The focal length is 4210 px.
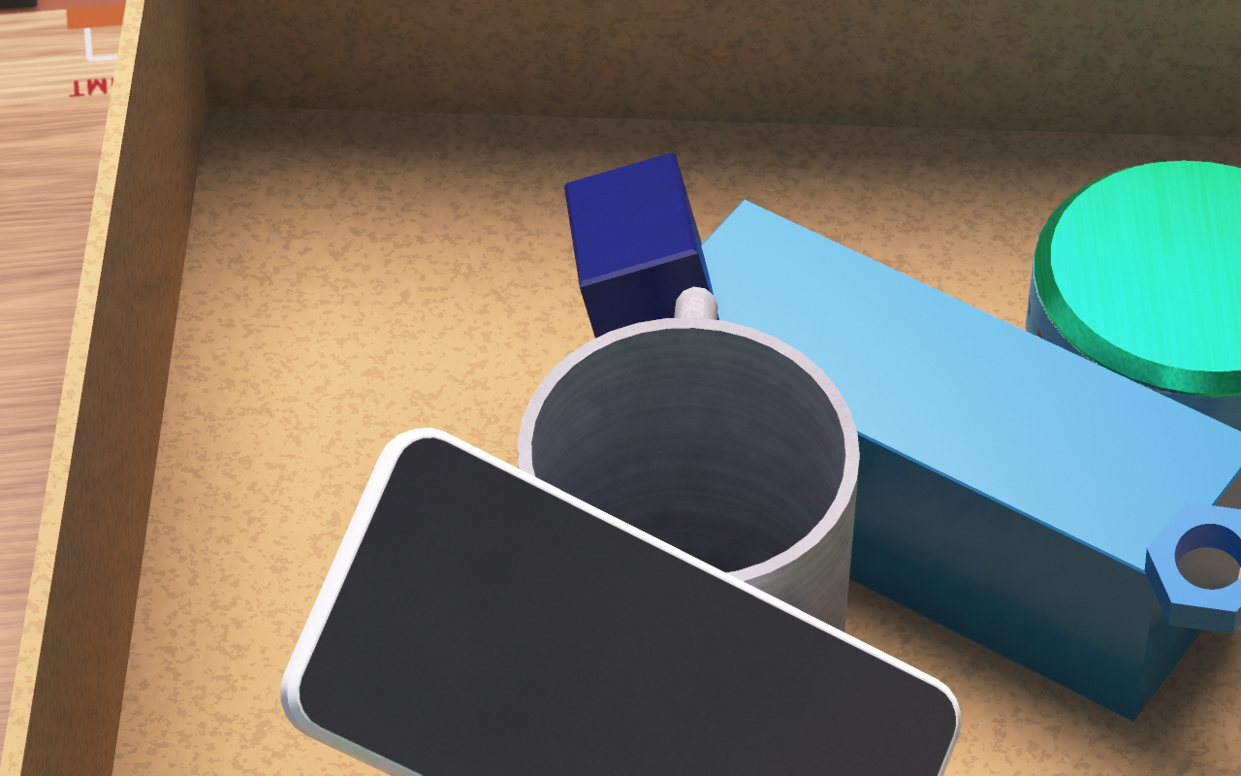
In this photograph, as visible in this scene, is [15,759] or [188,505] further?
[188,505]

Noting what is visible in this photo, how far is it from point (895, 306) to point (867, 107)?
0.431ft

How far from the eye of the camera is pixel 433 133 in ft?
3.808

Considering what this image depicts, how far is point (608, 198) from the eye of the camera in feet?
3.421

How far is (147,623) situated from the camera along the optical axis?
3.402 ft

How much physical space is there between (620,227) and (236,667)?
0.468ft

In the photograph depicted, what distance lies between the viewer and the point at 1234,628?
97.1 centimetres

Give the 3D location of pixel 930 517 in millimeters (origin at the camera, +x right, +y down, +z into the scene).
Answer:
(75, 31, 1016)

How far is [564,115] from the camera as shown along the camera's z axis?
1166mm

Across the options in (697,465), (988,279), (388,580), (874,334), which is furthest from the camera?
(988,279)

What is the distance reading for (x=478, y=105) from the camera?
45.82 inches

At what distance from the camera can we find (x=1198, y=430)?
1015 mm

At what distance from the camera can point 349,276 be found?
44.15 inches

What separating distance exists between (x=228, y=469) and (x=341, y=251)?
84 millimetres

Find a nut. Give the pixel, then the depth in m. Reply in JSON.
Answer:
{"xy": [1182, 594], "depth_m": 0.965}

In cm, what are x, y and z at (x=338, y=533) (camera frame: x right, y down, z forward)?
(-7.1, 3.6, 105.8)

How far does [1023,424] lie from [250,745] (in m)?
0.201

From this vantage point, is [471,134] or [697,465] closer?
[697,465]
